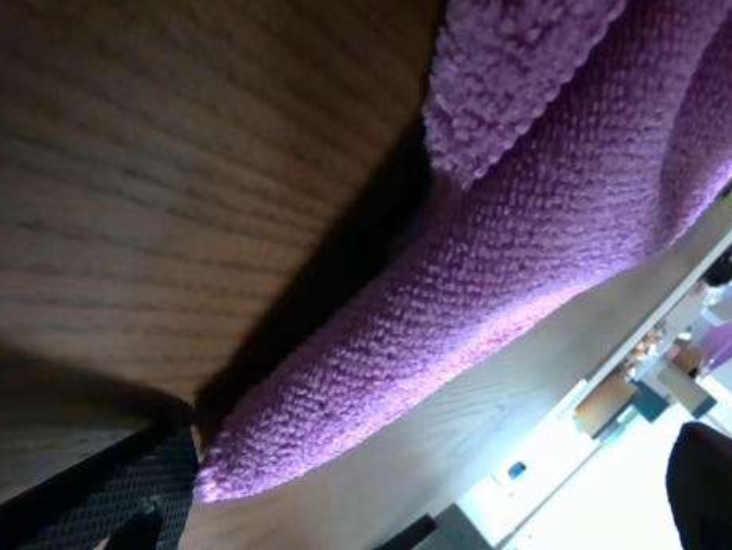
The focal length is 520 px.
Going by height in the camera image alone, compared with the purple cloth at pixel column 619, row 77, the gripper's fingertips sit lower.
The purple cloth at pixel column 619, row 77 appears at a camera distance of 3 inches.
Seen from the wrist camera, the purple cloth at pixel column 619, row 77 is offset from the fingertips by 1 inch right.
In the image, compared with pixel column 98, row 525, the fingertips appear higher.
